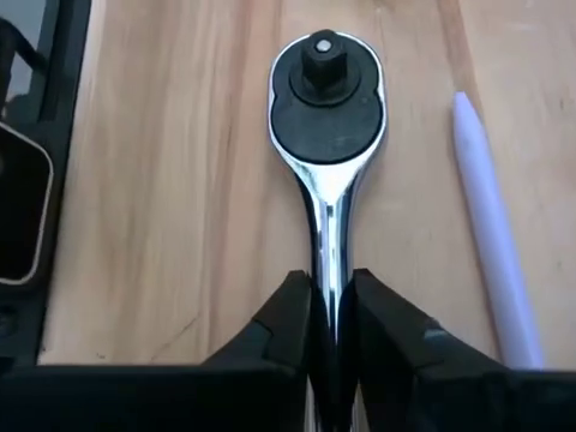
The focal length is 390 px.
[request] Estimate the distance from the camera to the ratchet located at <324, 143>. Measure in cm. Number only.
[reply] 9
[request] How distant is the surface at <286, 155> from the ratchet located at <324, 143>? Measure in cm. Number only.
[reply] 1
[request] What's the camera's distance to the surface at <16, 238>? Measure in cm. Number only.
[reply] 11
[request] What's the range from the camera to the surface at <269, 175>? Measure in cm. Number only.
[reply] 12
